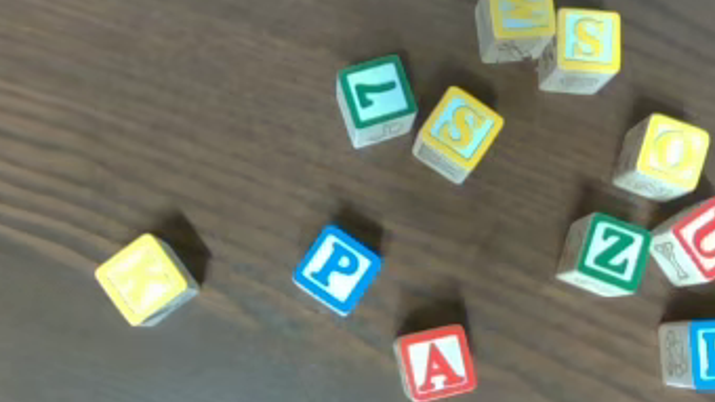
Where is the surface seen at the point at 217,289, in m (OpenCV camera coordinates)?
(-0.067, 0.043, 0.329)

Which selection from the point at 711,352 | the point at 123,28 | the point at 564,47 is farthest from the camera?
the point at 123,28

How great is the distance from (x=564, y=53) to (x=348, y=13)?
11.0 centimetres

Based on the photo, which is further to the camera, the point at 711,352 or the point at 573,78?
the point at 573,78

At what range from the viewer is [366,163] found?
0.344 metres

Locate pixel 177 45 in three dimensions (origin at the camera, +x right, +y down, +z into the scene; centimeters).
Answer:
(-9.0, -7.7, 35.3)

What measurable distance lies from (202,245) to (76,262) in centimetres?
6.1

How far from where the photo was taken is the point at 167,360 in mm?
321

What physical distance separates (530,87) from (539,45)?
2.5 centimetres

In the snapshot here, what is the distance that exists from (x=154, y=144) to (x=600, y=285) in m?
0.224

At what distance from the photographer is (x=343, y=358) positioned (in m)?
0.324

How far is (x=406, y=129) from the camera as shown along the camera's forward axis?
0.336 meters

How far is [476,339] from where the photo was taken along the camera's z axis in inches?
12.90

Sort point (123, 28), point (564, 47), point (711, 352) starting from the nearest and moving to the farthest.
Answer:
point (711, 352)
point (564, 47)
point (123, 28)

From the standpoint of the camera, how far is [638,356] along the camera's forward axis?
12.93 inches

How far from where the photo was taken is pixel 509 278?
1.097 ft

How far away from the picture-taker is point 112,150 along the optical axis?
1.118 ft

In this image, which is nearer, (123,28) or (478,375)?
(478,375)

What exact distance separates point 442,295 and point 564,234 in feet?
0.226

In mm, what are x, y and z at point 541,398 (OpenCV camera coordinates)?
(90, 96, 323)

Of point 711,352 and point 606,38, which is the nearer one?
point 711,352

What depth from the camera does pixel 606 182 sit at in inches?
13.61

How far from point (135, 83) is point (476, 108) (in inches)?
6.61
